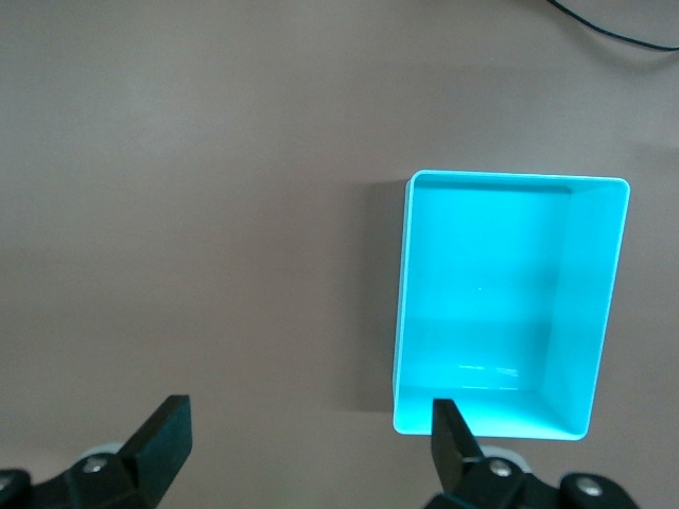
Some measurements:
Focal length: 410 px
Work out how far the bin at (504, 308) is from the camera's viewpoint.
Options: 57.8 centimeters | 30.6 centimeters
57.8 centimeters
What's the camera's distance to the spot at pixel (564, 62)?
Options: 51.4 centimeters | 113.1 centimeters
51.4 centimeters
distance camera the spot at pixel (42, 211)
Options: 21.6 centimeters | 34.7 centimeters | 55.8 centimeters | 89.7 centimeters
55.8 centimeters
